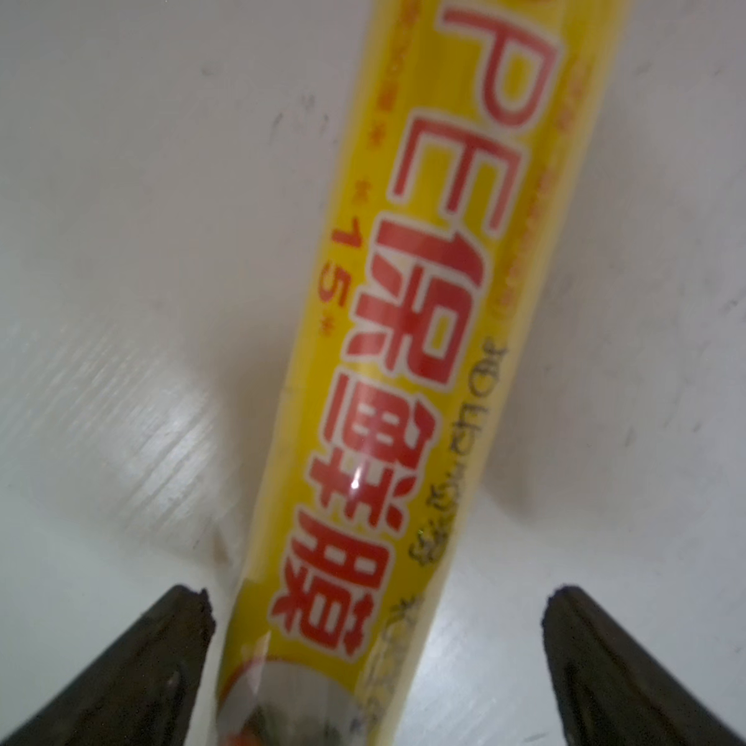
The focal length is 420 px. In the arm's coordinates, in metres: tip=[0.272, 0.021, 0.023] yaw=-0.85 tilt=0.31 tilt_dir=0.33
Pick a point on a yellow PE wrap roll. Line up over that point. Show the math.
Yellow PE wrap roll: at (483, 79)
Going straight down, the gripper lands at: (370, 566)
Gap right in the image ≈ 0.012 m
Gap up in the image ≈ 0.092 m
Image right, in the arm's axes = (cos(yaw), sin(yaw)) = (cos(-0.85), sin(-0.85)) = (0.660, -0.751)
Image up, in the arm's axes = (-sin(yaw), cos(yaw)) = (0.751, 0.660)
Move = gap right × image right + gap up × image up = 0.012 × (0.660, -0.751) + 0.092 × (0.751, 0.660) = (0.077, 0.052) m
Target = tip + move = (0.272, 0.021) + (0.077, 0.052) = (0.349, 0.073) m
Distance to move = √(0.077² + 0.052²) = 0.093 m
Already lined up (within 0.02 m)? 0.093 ≥ 0.02, so no
